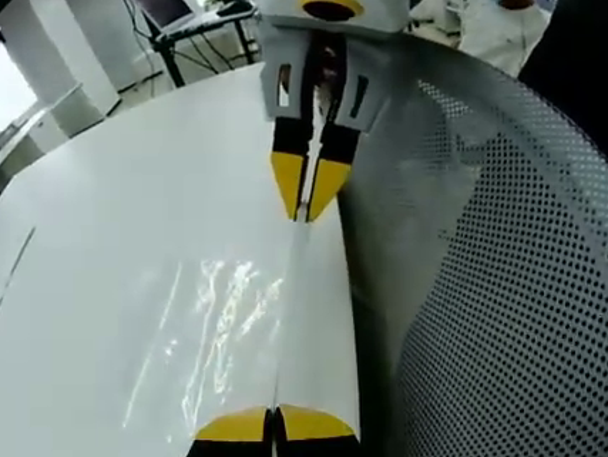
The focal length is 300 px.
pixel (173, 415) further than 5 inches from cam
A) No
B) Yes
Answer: B
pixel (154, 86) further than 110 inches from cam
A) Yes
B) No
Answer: A
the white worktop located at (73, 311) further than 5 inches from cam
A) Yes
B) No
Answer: A
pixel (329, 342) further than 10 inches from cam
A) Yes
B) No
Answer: B
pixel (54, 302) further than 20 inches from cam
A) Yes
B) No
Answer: B
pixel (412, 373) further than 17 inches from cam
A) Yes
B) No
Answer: B
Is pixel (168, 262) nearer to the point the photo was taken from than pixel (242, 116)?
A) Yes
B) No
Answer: A
